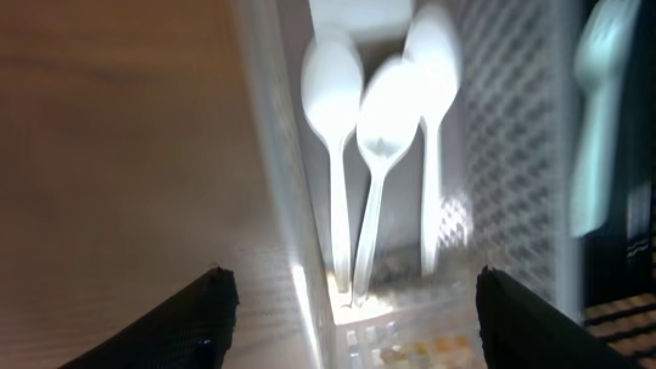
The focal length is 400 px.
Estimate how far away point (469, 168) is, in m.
0.273
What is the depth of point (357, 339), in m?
0.291
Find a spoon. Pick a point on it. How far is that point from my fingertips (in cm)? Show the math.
Where the fingertips would meet: pixel (348, 290), depth ≈ 9.5 cm
Spoon: pixel (331, 80), depth ≈ 24.9 cm
Ahead = object depth - fingertip depth = 24.9 - 9.5 = 15.4 cm
Right of the fingertips ≈ -1.2 cm
Down from the fingertips ≈ -7.7 cm
Distance = √(ahead² + right² + down²) = √(15.4² + (-1.2)² + (-7.7)²) = 17.3 cm
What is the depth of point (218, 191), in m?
0.257
